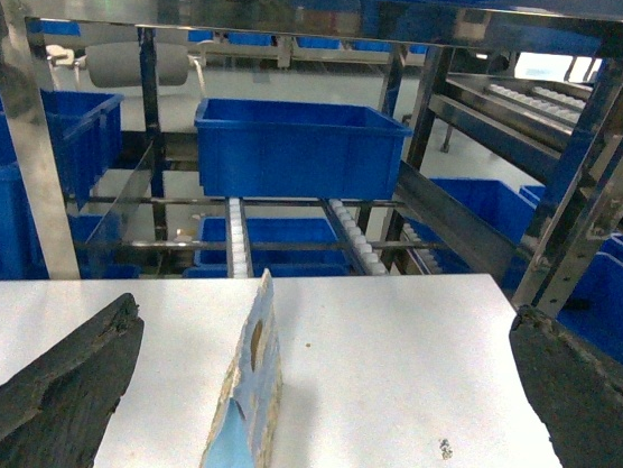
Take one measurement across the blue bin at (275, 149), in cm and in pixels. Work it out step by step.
Real size: about 45.2 cm
Edges: (198, 146), (400, 154)
Apparent size = sqrt((400 - 198)^2 + (154 - 146)^2) = 202 px
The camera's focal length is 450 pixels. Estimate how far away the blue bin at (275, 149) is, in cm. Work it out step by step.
Distance = focal length * real size / apparent size = 450 * 45.2 / 202 = 100.7 cm
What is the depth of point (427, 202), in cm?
102.3
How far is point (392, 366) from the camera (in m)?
0.492
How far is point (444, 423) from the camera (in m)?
0.439
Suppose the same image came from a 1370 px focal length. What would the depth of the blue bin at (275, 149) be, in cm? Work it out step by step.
Distance = focal length * real size / apparent size = 1370 * 45.2 / 202 = 306.6 cm
